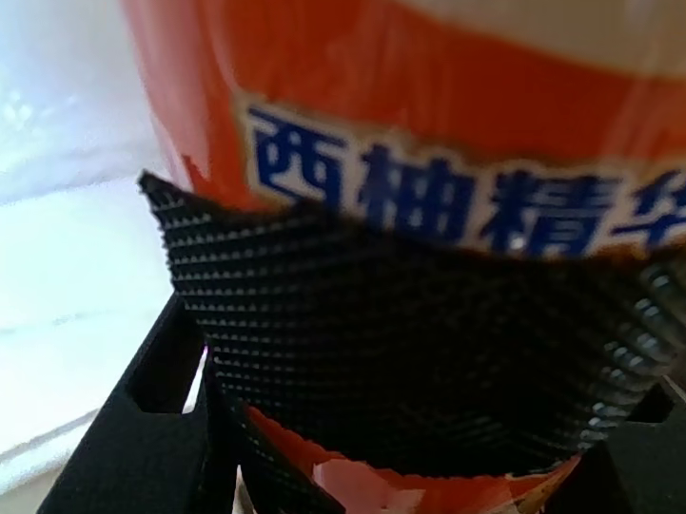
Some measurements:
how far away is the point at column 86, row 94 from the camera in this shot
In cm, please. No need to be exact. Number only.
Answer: 40
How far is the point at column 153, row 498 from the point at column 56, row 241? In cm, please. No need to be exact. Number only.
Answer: 43
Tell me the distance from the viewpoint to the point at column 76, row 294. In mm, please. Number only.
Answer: 490
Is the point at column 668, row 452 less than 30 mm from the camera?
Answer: No.
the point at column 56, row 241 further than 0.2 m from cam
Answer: Yes.
